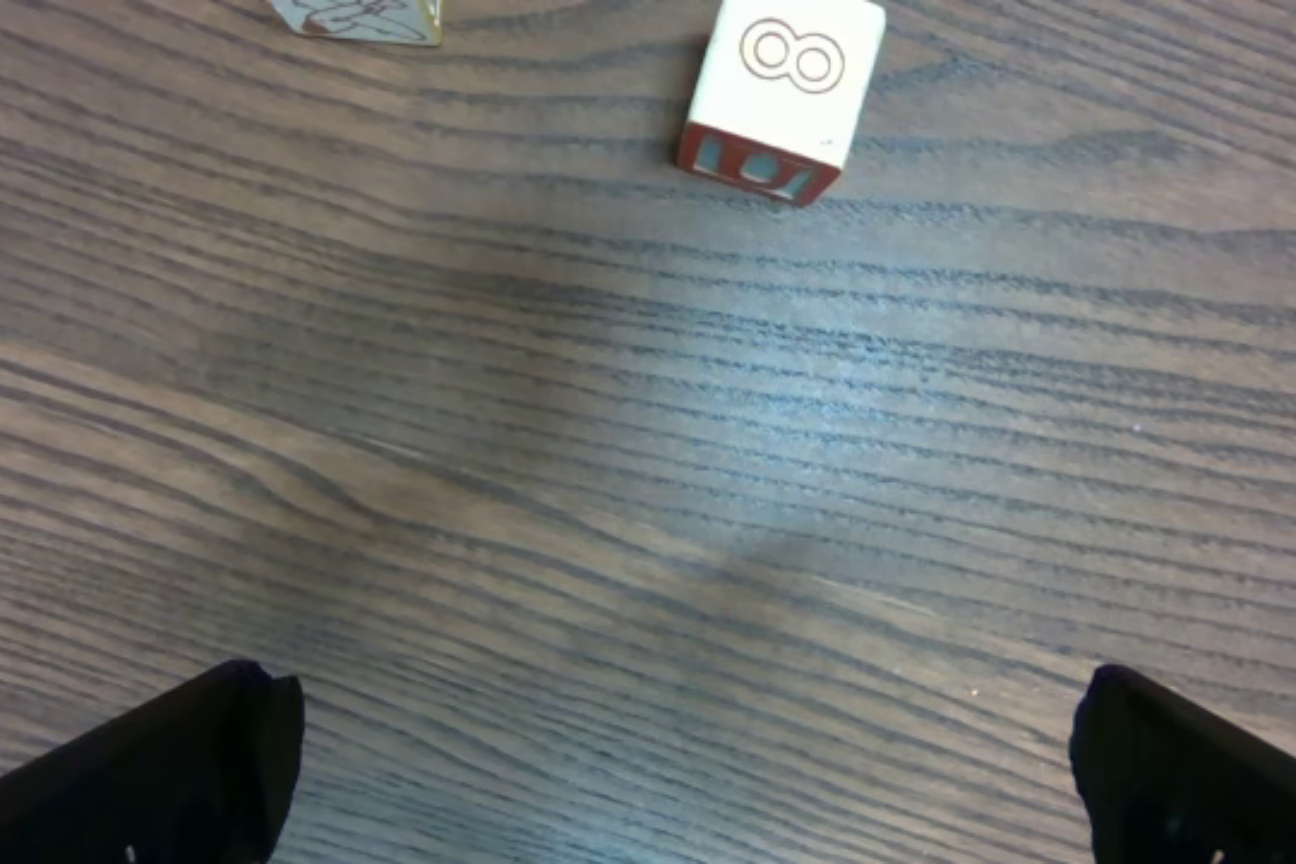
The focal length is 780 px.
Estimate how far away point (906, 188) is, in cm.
17.2
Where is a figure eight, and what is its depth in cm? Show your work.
Position in the image: (781, 90)
Edges: (700, 64), (859, 112)
Size in pixels = √((859 − 700)² + (112 − 64)²) = 166 px
Real size ≈ 3.0 cm
Distance = focal length × real size / size in pixels = 780 × 3.0 / 166 = 14.1 cm
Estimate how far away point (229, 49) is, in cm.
16.4
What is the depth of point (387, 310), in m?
0.17
